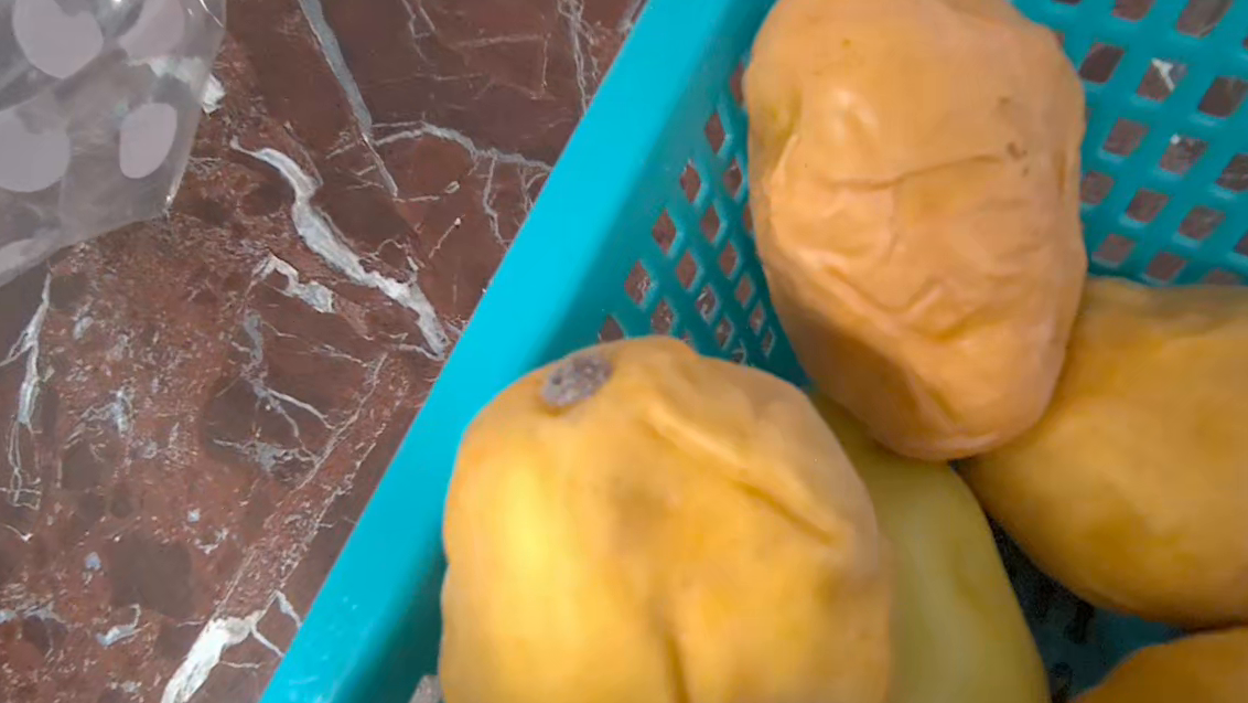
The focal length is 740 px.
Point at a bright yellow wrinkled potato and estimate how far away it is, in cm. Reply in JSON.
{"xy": [666, 589], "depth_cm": 8.0}
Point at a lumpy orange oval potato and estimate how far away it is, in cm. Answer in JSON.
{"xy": [908, 93], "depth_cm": 11.5}
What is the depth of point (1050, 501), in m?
0.15
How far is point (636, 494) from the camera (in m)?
0.08
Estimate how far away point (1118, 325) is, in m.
0.15
